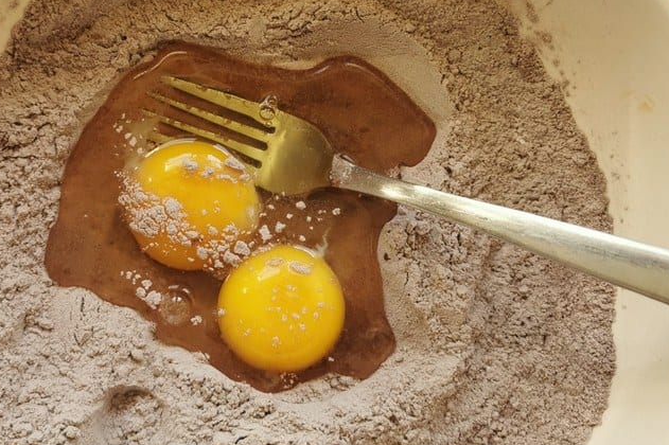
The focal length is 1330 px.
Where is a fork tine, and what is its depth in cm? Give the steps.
Position in the image: (215, 119)
Opposite edges: (150, 94), (266, 139)
Apparent span = √((266 − 150)² + (139 − 94)²) = 124 px
Real span ≈ 3.6 cm
Distance = focal length × real span / apparent span = 1330 × 3.6 / 124 = 38.6 cm
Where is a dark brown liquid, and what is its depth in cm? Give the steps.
Position in the image: (286, 219)
Opposite edges: (50, 238), (424, 154)
Apparent span = √((424 − 50)² + (238 − 154)²) = 383 px
Real span ≈ 11.0 cm
Distance = focal length × real span / apparent span = 1330 × 11.0 / 383 = 38.2 cm
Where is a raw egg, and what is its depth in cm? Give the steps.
Position in the image: (190, 205)
Opposite edges: (125, 177), (253, 232)
Apparent span = √((253 − 125)² + (232 − 177)²) = 139 px
Real span ≈ 4.0 cm
Distance = focal length × real span / apparent span = 1330 × 4.0 / 139 = 38.3 cm
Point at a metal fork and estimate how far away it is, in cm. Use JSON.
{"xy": [557, 239], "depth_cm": 32.8}
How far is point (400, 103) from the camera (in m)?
0.38
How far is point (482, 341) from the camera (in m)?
0.36
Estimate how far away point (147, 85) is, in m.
0.38
